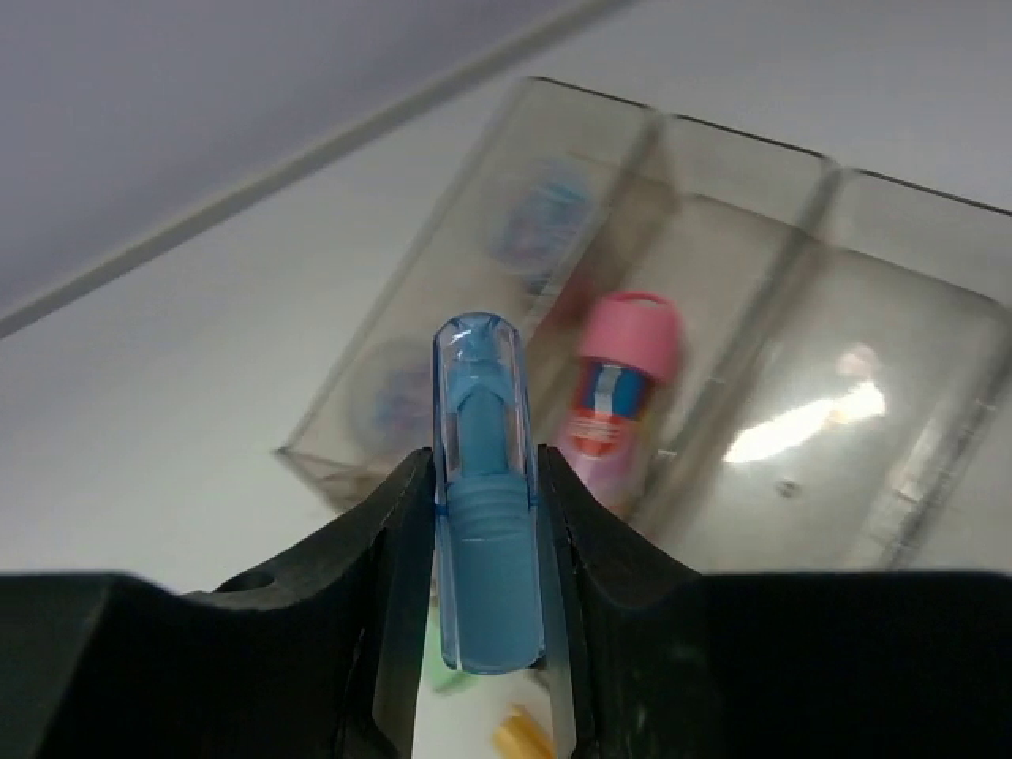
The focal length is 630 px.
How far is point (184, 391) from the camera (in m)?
0.426
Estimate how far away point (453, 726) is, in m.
0.290
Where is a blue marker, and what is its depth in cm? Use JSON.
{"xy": [486, 473], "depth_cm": 14.1}
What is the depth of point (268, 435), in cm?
38.5
